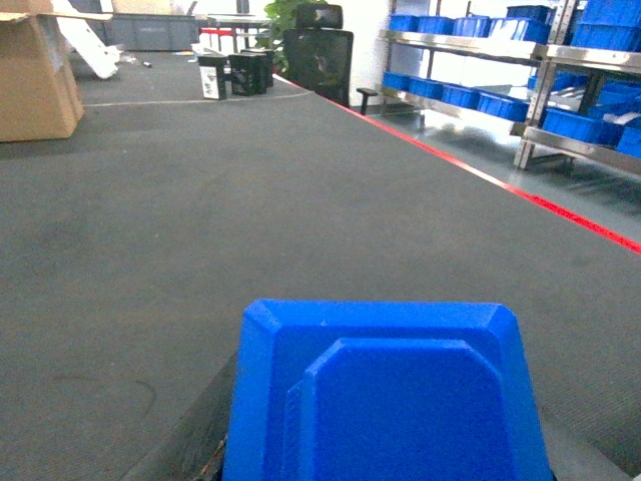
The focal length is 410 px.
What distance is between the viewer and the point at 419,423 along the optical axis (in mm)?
60

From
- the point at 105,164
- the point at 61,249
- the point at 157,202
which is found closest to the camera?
the point at 61,249

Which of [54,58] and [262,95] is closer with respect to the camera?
[54,58]

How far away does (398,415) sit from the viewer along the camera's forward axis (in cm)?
6.0

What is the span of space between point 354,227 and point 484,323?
1.787 feet

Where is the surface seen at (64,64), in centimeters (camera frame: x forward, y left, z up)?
(100.4, 66.1, 46.7)

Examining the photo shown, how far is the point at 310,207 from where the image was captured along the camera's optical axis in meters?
0.667

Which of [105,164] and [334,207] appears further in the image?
[105,164]

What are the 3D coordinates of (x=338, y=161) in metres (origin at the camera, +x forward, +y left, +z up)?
(0.874, -0.018, 0.193)

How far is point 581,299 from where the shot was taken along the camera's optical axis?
0.477m

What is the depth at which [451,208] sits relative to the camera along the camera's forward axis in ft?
2.252

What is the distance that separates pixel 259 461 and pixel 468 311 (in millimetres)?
42

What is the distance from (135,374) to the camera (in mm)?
354

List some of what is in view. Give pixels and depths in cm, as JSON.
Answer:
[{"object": "cardboard box", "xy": [35, 79], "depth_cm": 85.1}]

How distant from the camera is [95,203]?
65.0 centimetres

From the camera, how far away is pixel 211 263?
1.676 ft

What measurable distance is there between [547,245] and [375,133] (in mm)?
603

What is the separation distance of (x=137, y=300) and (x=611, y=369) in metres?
0.486
